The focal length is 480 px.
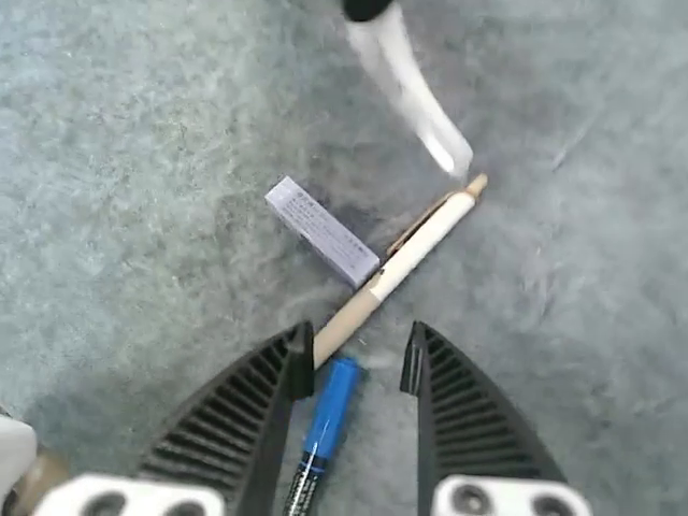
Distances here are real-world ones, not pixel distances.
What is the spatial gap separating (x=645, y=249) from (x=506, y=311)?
0.067m

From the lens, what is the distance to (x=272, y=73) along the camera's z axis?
0.259 m

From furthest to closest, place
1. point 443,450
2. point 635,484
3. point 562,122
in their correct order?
point 562,122 → point 635,484 → point 443,450

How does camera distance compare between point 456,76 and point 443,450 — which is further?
point 456,76

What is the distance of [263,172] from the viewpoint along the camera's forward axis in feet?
0.798

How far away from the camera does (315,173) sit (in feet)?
0.789

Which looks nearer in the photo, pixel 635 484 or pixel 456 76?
pixel 635 484

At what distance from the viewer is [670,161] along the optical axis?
0.737 feet

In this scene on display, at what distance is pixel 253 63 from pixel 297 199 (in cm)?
9.1

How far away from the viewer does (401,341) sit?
0.215 metres

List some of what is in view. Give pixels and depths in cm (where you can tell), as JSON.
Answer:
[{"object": "eraser box", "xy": [319, 231], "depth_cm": 21.6}, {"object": "beige pen", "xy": [399, 269], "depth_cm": 21.4}, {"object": "white strap", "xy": [414, 97]}, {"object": "blue marker", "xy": [321, 425], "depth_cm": 19.8}]

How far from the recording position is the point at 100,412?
22.1 cm

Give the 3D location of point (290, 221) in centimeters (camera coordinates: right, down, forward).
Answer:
(-2.9, -1.7, 21.9)

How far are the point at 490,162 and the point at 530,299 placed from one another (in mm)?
68

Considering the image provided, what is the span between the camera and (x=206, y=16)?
274 millimetres

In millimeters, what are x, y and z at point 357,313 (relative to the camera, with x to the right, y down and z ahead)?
(1, 24, 210)

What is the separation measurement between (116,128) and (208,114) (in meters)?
0.050

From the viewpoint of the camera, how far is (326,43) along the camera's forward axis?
10.28 inches
